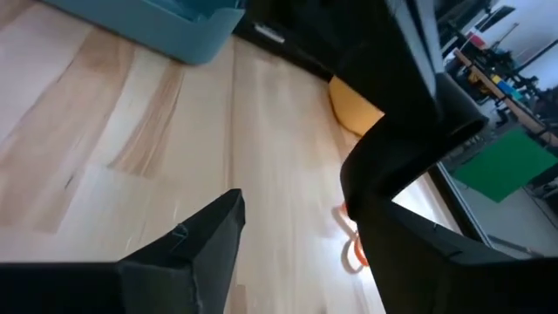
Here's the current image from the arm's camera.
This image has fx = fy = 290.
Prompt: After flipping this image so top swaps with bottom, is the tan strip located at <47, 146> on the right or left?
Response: left

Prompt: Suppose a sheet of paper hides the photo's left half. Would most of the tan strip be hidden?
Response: yes

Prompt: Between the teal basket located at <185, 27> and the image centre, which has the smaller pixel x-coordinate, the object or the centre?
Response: the object

